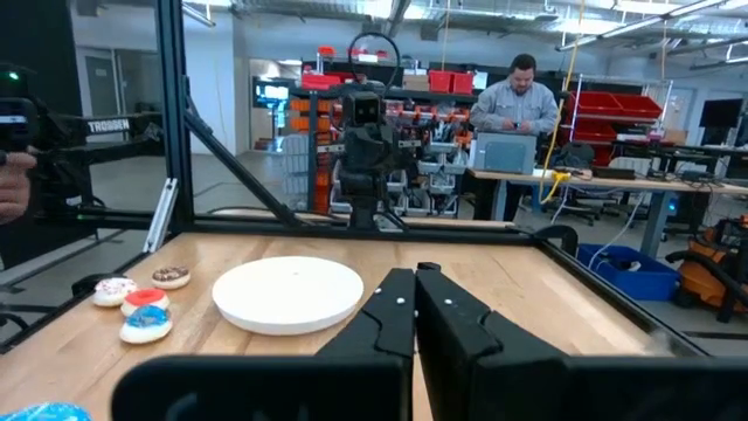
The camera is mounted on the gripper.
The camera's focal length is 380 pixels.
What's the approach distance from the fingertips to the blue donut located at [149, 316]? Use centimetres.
about 25.2 centimetres
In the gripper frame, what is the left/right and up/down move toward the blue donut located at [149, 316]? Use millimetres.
left 262 millimetres; down 198 millimetres
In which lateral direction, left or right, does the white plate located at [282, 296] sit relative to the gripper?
left
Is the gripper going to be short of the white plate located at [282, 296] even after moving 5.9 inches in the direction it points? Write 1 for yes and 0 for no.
1
